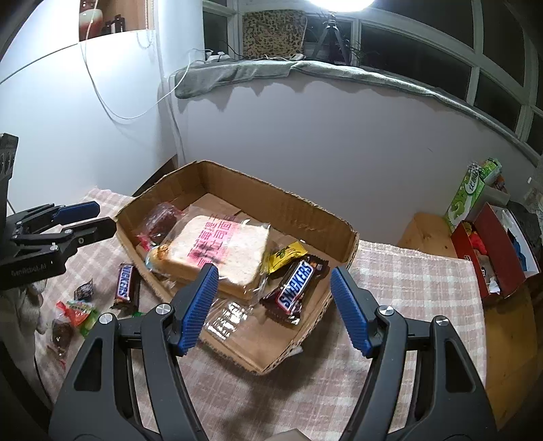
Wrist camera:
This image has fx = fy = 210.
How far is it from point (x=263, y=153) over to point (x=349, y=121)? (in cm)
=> They're about 29.8 cm apart.
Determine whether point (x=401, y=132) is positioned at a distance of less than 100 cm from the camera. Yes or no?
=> Yes
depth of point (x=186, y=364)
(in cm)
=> 15.4 cm or so.
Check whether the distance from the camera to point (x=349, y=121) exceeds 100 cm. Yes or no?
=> No
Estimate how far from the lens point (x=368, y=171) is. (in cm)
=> 62.2 cm, roughly.
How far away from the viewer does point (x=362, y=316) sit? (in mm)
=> I'd estimate 72 mm.
